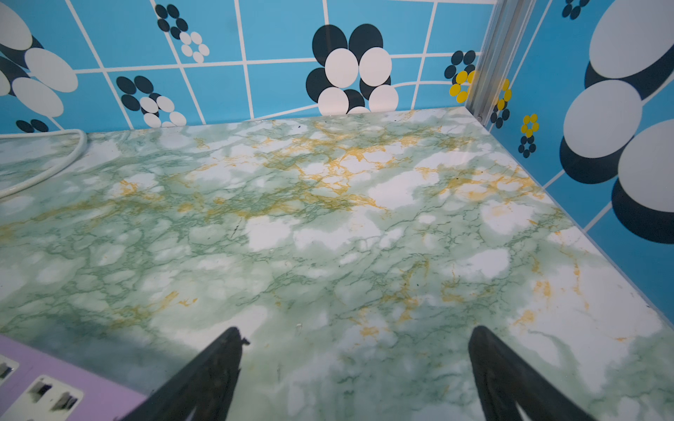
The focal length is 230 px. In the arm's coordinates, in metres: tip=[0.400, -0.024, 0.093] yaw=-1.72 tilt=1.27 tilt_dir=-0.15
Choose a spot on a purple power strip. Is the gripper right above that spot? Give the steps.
Purple power strip: pixel (108, 401)
Where the gripper would land: (350, 384)
Offset right in the picture ≈ -0.120 m
Offset up in the picture ≈ -0.013 m
Picture right, in the arm's axes = (cos(yaw), sin(yaw)) = (cos(-1.72), sin(-1.72)) = (-0.149, -0.989)
Picture up, in the arm's axes = (-sin(yaw), cos(yaw)) = (0.989, -0.149)
Move = offset right × picture right + offset up × picture up = -0.120 × (-0.149, -0.989) + (-0.013) × (0.989, -0.149) = (0.005, 0.121) m
Target = tip + move = (0.400, -0.024) + (0.005, 0.121) = (0.405, 0.097) m
Distance to move = √(0.005² + 0.121²) = 0.121 m
Lined up (within 0.02 m)? 0.121 ≥ 0.02, so no
